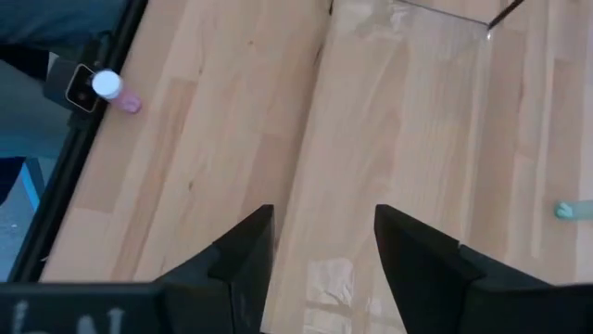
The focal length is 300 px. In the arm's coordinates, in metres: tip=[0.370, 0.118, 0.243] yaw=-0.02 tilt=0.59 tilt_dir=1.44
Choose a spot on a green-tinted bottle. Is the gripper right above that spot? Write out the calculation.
Green-tinted bottle: at (574, 211)
Spot straight below the gripper: (291, 229)
Gap right in the picture ≈ 0.353 m
Gap up in the picture ≈ 0.024 m
Picture right, in the arm's axes = (cos(yaw), sin(yaw)) = (cos(-0.02), sin(-0.02)) = (1.000, -0.020)
Picture up, in the arm's axes = (-sin(yaw), cos(yaw)) = (0.020, 1.000)
Move = gap right × picture right + gap up × picture up = 0.353 × (1.000, -0.020) + 0.024 × (0.020, 1.000) = (0.353, 0.017) m
New position = tip + move = (0.370, 0.118) + (0.353, 0.017) = (0.723, 0.135) m
Distance to move = √(0.353² + 0.017²) = 0.353 m
Lined up (within 0.02 m)? 0.353 ≥ 0.02, so no
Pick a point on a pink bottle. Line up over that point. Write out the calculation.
Pink bottle: at (117, 96)
Spot straight below the gripper: (291, 229)
Gap right in the picture ≈ -0.185 m
Gap up in the picture ≈ 0.132 m
Picture right, in the arm's axes = (cos(yaw), sin(yaw)) = (cos(-0.02), sin(-0.02)) = (1.000, -0.020)
Picture up, in the arm's axes = (-sin(yaw), cos(yaw)) = (0.020, 1.000)
Move = gap right × picture right + gap up × picture up = -0.185 × (1.000, -0.020) + 0.132 × (0.020, 1.000) = (-0.182, 0.136) m
New position = tip + move = (0.370, 0.118) + (-0.182, 0.136) = (0.188, 0.254) m
Distance to move = √((-0.182)² + 0.136²) = 0.227 m
Lined up already (within 0.02 m)? 0.227 ≥ 0.02, so no
